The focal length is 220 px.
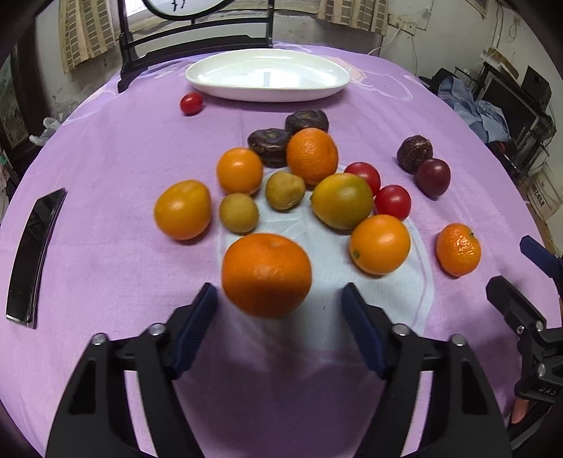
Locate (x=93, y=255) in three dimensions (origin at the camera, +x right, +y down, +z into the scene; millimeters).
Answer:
(-146, 19, 123)

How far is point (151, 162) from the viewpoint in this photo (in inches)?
6.94

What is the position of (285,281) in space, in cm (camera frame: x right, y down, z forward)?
(0.3, 2.2, 9.4)

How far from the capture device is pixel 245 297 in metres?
0.093

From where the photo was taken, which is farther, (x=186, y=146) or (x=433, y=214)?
(x=186, y=146)

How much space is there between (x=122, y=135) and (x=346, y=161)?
270mm

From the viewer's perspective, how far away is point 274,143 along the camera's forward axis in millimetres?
166

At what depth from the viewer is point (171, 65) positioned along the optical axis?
35.5 centimetres

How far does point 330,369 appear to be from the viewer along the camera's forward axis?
0.100 meters

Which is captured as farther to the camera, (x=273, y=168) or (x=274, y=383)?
(x=273, y=168)

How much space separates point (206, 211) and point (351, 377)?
132mm

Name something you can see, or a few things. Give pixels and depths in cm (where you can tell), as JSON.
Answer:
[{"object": "black phone", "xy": [32, 257]}, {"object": "large orange", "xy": [267, 275], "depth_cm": 9.2}, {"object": "white oval plate", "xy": [267, 76], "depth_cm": 29.1}, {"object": "cherry tomato", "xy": [191, 103], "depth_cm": 21.3}, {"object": "purple tablecloth", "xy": [106, 247], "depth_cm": 12.9}]

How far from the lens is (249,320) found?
0.114 meters

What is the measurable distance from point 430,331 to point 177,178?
0.230 metres

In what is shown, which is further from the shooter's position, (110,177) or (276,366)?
(110,177)

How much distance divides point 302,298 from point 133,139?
0.825ft

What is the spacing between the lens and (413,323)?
0.373 feet

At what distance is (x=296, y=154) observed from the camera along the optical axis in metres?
0.148
